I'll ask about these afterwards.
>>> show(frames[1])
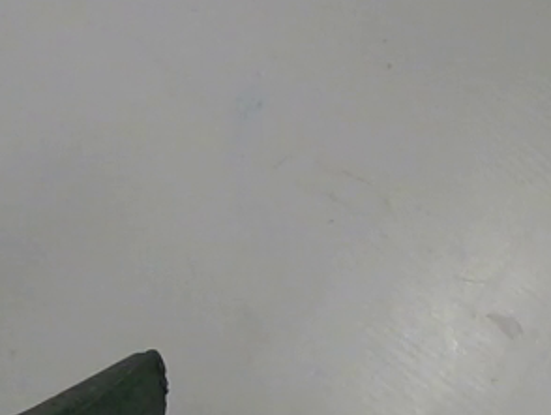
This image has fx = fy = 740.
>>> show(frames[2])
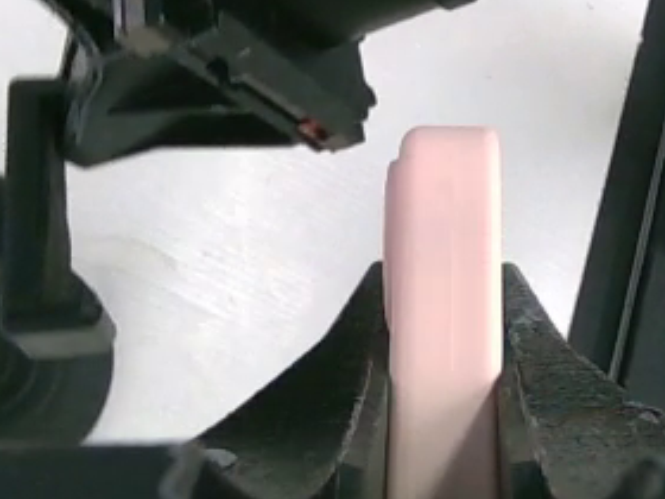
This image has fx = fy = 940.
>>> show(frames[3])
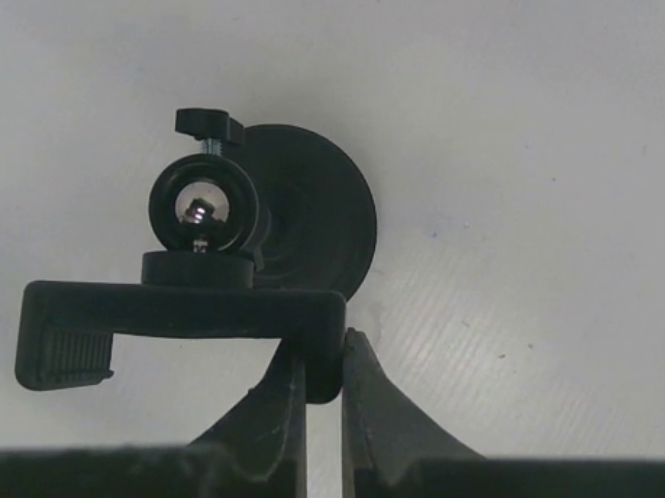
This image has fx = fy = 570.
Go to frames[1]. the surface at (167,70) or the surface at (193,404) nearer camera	the surface at (193,404)
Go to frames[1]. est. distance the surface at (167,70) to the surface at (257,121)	5.9 cm
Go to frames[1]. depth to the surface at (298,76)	42.7 cm
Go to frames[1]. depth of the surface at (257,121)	42.0 cm
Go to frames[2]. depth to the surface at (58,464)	3.7 cm
